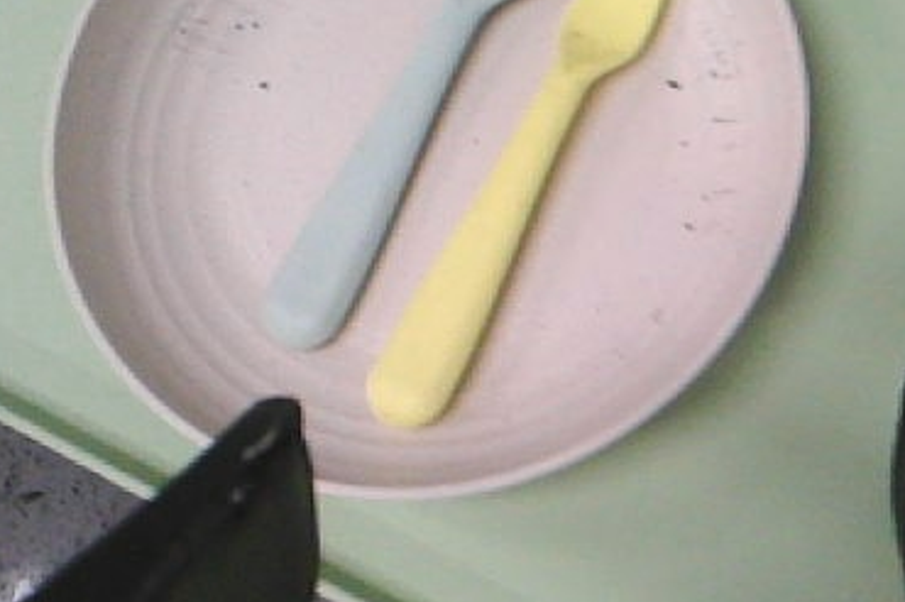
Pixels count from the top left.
1. Estimate the camera's range to the yellow fork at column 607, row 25. In m, please. Leave out the unit.
0.341
2. Is 0.16 m more than the distance from the fingertips to the plate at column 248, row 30?
No
